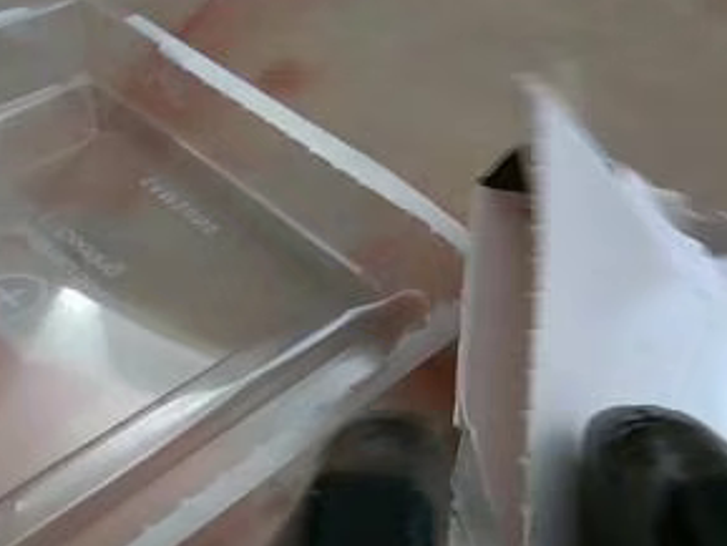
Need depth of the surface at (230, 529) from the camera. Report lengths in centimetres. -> 13.5 cm
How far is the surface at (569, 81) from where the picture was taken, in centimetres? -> 23.8 cm
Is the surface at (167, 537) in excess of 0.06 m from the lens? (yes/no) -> yes
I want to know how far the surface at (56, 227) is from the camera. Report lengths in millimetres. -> 177 mm
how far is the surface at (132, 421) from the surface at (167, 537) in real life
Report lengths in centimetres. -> 2.0 cm
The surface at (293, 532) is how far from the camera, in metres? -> 0.077 m
